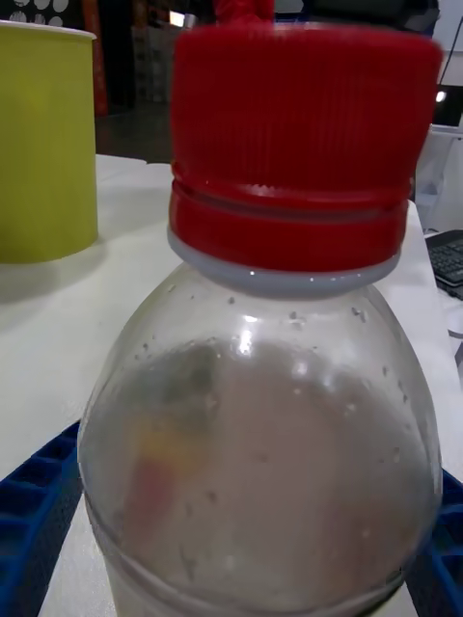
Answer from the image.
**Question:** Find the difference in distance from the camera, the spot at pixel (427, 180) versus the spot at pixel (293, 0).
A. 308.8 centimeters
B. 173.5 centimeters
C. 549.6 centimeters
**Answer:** B

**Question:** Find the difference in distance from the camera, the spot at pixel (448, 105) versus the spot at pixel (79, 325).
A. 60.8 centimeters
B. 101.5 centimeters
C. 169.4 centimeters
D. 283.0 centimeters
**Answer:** C

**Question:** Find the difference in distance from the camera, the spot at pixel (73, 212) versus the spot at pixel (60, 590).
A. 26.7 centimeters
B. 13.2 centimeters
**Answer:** A

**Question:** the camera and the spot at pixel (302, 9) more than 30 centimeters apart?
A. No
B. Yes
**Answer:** B

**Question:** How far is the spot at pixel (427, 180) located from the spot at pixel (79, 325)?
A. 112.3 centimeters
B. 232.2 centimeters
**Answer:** B

